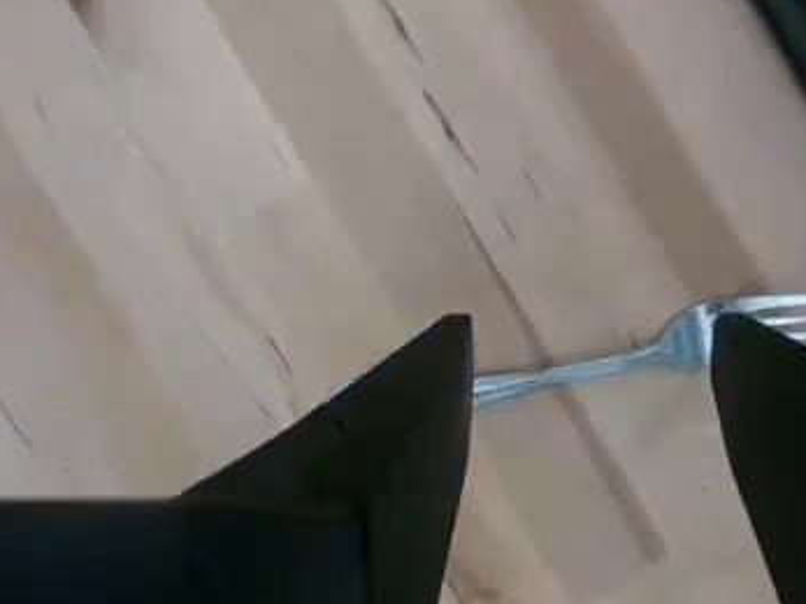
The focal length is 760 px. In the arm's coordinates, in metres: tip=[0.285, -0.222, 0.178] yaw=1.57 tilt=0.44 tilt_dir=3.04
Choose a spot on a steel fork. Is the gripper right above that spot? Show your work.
Steel fork: at (656, 347)
Where the gripper would land: (524, 296)
Error right in the picture ≈ 0.051 m
Error up in the picture ≈ -0.020 m
Picture right, in the arm's axes = (cos(yaw), sin(yaw)) = (cos(1.57), sin(1.57)) = (0.001, 1.000)
Picture up, in the arm's axes = (-sin(yaw), cos(yaw)) = (-1.000, 0.001)
Move = error right × picture right + error up × picture up = 0.051 × (0.001, 1.000) + (-0.020) × (-1.000, 0.001) = (0.020, 0.051) m
Goal = tip + move = (0.285, -0.222) + (0.020, 0.051) = (0.305, -0.171) m
Length of the move = √(0.020² + 0.051²) = 0.055 m
Lined up (within 0.02 m)? 0.055 ≥ 0.02, so no
